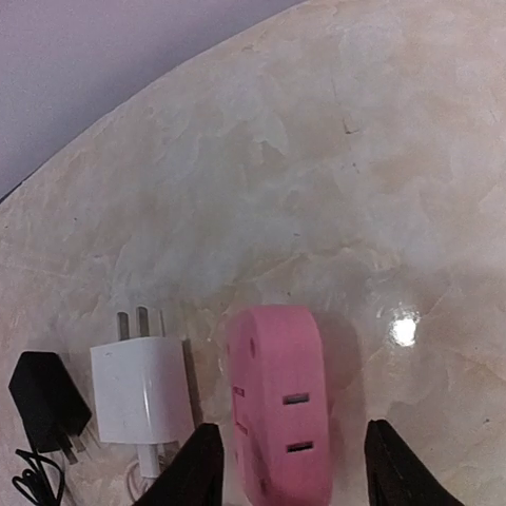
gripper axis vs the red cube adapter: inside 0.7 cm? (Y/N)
N
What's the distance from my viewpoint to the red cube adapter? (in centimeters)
It's roughly 9.5 cm from the lens.
